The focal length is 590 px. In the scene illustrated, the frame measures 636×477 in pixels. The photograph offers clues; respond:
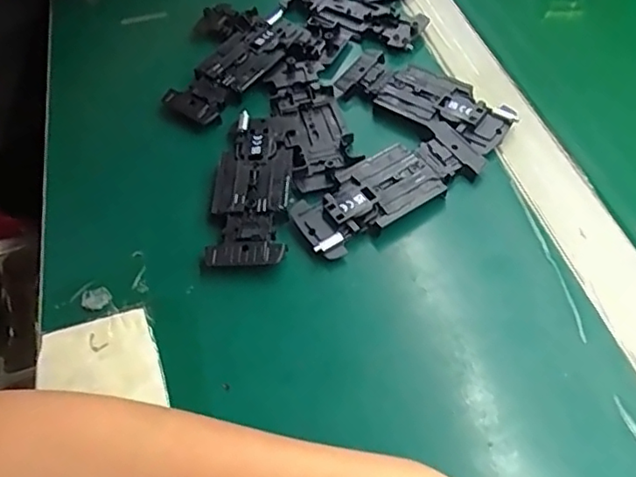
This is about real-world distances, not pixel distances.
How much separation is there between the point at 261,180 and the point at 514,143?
6.74 inches

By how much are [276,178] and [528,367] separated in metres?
0.181

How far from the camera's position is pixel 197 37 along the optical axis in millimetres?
475

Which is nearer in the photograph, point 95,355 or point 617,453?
point 617,453

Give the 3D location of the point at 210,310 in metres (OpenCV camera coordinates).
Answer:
(-0.060, 0.040, 0.330)

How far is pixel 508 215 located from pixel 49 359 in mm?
275

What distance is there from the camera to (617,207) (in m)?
0.369

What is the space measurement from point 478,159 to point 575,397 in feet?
0.519

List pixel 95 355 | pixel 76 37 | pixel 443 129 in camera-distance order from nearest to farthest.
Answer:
pixel 95 355 → pixel 443 129 → pixel 76 37

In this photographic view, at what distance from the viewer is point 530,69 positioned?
452mm

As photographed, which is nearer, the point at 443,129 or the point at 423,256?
the point at 423,256

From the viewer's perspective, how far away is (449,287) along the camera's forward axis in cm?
34.3

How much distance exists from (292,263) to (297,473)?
13.9 centimetres

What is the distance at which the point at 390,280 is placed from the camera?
1.129 ft

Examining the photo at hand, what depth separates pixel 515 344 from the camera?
315 millimetres

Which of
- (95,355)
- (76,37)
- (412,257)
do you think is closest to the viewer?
(95,355)

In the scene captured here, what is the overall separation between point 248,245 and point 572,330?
0.599 feet

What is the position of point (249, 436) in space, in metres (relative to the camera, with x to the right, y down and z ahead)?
(-0.028, 0.080, 0.242)

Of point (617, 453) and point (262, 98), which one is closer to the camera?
point (617, 453)

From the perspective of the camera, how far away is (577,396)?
0.968 feet

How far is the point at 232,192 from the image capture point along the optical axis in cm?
36.5

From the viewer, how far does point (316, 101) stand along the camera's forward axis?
1.385 ft

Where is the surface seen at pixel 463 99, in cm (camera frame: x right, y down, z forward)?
(9.9, -9.5, 40.6)
